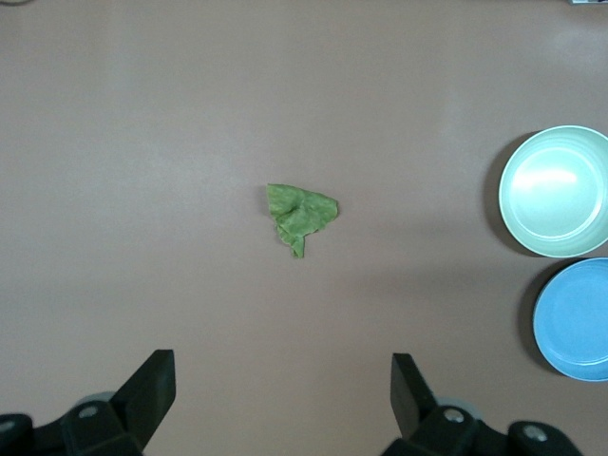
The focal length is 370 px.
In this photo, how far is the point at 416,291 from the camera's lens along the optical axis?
0.587m

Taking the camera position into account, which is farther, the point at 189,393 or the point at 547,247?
the point at 189,393

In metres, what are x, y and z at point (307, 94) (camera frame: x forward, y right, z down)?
(0.564, 0.000, -0.211)

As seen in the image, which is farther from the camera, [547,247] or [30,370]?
[30,370]

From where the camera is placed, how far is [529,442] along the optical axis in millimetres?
92

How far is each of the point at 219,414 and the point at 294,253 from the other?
0.977 feet

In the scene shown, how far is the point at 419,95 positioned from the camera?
0.563 metres

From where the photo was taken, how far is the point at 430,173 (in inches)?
22.52

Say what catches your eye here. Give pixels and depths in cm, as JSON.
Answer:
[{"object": "leaf", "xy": [301, 216], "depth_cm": 56.7}]

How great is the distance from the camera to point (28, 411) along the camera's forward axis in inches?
23.90

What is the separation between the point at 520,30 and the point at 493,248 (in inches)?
13.15

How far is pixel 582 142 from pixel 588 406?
0.427 m

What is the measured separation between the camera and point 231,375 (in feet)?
1.969

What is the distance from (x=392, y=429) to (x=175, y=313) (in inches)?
15.96

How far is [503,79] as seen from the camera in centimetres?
56.0

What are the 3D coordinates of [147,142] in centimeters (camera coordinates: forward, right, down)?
(57.1, -24.8, -14.0)

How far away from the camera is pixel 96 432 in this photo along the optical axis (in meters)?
0.095
